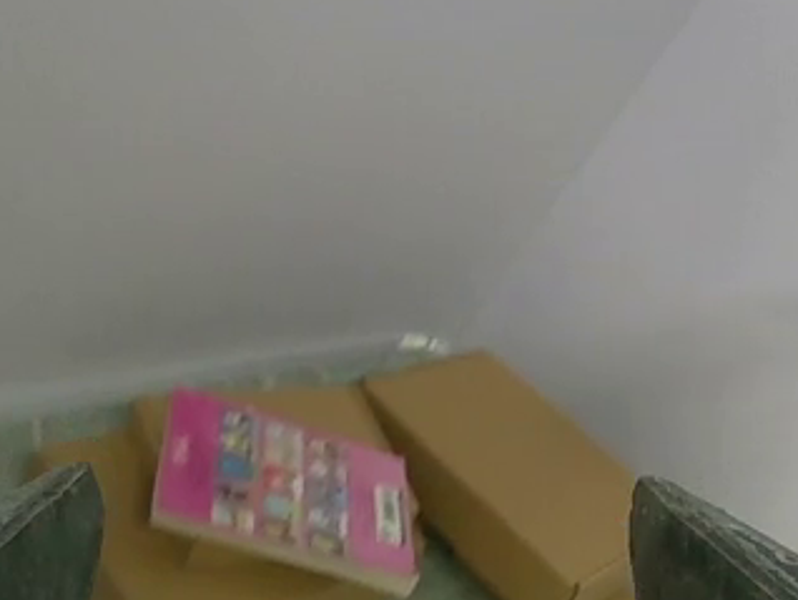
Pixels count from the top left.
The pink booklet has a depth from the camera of twenty-eight inches.
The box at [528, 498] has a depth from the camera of thirty-two inches.
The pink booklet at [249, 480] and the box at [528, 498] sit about ten inches from each other.
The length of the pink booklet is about eight inches.
